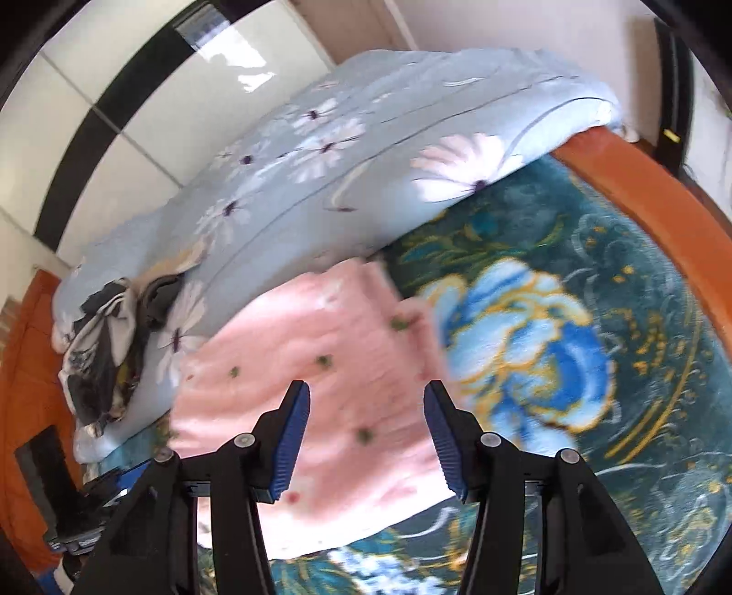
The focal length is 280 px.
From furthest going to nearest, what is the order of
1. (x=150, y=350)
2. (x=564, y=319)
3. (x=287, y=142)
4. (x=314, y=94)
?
1. (x=314, y=94)
2. (x=287, y=142)
3. (x=150, y=350)
4. (x=564, y=319)

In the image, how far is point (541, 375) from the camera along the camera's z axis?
0.165 metres

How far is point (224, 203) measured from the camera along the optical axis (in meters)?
0.461

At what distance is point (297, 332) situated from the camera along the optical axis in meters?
0.217

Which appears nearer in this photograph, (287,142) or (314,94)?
(287,142)

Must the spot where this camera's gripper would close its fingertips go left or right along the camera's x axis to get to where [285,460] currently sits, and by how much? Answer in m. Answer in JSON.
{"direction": "left", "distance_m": 0.026}

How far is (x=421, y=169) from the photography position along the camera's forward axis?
232 millimetres

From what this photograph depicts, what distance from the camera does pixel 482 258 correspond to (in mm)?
227

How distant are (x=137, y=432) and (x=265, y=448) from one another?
2.031ft

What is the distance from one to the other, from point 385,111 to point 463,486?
1.391 ft

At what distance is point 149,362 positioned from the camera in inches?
14.96

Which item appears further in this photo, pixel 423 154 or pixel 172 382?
pixel 172 382

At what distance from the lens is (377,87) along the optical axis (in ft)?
1.361

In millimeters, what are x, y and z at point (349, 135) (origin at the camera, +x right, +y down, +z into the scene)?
(-22, -247, 330)

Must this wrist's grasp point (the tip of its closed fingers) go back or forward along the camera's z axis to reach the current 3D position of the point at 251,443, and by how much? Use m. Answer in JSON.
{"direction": "back", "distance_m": 0.057}

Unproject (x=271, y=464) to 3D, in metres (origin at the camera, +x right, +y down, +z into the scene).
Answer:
(-0.026, 0.042, 0.068)

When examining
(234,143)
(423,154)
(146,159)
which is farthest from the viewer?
(146,159)

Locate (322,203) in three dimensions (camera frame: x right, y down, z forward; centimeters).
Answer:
(-4.3, -11.3, 26.8)

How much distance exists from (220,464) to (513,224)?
271mm

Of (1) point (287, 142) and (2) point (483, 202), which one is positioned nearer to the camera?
(2) point (483, 202)

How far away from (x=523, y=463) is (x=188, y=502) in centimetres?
9.8

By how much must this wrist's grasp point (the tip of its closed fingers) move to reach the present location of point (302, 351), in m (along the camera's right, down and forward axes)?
(-0.048, -0.009, 0.078)

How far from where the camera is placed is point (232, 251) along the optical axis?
0.339m

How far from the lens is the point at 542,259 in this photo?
0.199 metres

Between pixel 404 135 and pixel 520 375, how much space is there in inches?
10.33

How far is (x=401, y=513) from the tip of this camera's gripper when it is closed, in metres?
0.089

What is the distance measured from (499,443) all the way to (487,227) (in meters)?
0.218
